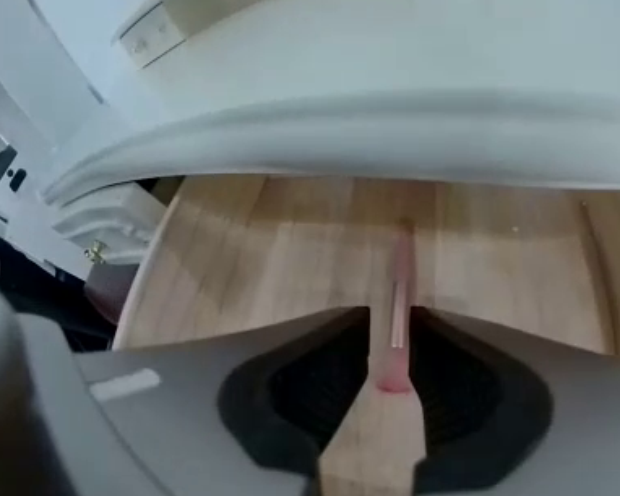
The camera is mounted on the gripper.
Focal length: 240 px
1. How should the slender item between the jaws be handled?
Grip it gently around its middle so it doesn't slip or snap.
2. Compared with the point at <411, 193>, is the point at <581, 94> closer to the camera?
Yes
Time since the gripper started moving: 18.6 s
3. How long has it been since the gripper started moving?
18.6 seconds
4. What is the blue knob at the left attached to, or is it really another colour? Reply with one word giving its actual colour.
Gold
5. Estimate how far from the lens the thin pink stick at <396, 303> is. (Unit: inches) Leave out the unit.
6
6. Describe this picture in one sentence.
A gripper reaches into an open drawer with a pale wooden bottom, with a slim pinkish object between its jaws and white furniture around it.
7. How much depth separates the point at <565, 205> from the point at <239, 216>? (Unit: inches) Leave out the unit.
5
